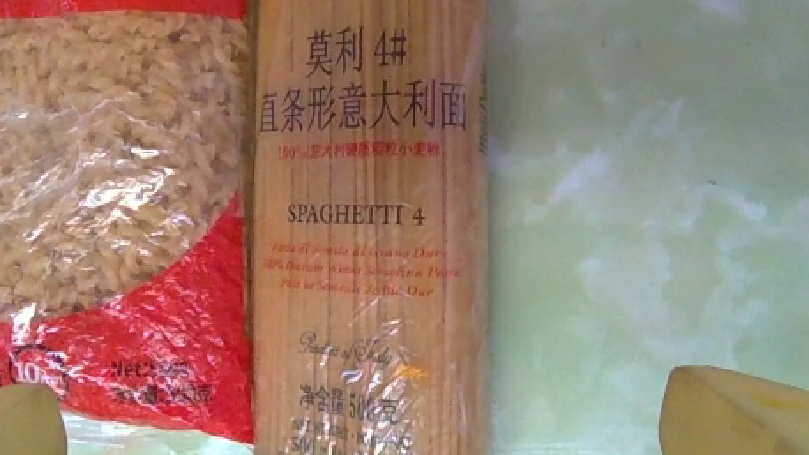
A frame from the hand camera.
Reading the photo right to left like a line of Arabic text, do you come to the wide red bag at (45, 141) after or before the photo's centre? After
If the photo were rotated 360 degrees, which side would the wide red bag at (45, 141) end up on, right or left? Left
